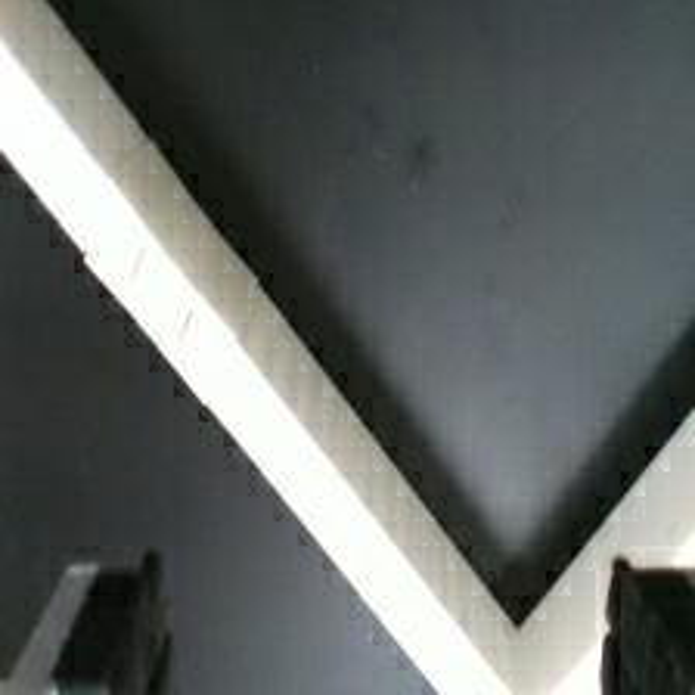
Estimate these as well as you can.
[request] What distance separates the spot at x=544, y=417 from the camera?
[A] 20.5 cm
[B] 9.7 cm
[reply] [A]
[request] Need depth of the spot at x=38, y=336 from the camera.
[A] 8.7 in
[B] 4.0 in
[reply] [A]
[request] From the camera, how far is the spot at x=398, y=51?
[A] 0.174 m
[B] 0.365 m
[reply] [A]
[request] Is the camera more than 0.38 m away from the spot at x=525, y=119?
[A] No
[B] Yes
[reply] [A]
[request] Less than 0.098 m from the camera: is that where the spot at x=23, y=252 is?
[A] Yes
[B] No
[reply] [B]
